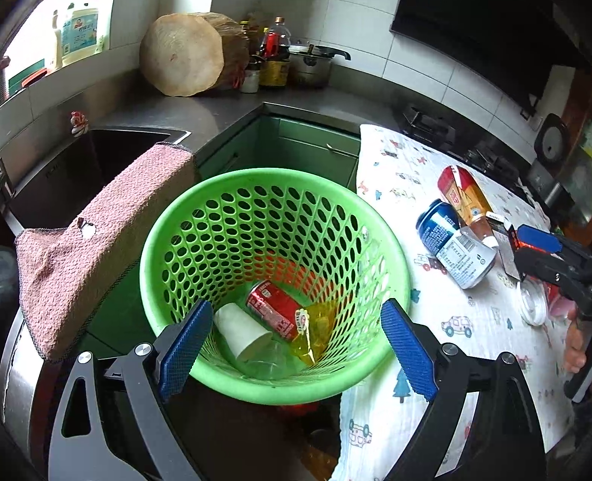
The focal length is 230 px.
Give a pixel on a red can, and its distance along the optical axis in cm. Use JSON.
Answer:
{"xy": [274, 309], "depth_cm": 36.6}

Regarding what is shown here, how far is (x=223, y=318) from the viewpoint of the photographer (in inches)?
13.70

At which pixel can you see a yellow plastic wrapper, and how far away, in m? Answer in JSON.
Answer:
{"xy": [317, 331], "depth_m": 0.333}

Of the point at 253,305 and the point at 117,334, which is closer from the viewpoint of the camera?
the point at 117,334

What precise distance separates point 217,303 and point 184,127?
37.2 centimetres

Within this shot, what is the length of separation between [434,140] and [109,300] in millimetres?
992

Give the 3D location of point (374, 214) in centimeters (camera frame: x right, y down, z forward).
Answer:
(9.5, -3.2, 27.3)

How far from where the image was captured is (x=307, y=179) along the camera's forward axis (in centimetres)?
30.1

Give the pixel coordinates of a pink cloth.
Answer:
[91, 251]

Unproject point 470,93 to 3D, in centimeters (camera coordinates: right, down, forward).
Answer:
(87.7, -73.4, 73.9)

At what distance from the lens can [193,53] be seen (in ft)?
1.493

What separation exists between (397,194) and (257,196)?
0.713 ft

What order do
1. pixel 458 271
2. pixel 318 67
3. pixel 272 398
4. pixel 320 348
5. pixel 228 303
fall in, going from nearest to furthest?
pixel 272 398
pixel 458 271
pixel 320 348
pixel 228 303
pixel 318 67

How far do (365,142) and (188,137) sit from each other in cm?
40.1

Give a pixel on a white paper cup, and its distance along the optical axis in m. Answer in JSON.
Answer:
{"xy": [243, 331], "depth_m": 0.331}

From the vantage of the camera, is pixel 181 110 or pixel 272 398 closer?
pixel 272 398

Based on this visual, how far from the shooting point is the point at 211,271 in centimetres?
32.9

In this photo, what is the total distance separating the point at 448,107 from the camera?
2.765 feet

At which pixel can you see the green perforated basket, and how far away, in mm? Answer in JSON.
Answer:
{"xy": [257, 182], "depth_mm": 299}

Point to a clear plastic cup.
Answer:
(269, 362)

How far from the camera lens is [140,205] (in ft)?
0.841

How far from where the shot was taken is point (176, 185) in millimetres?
322

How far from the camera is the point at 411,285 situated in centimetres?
22.9
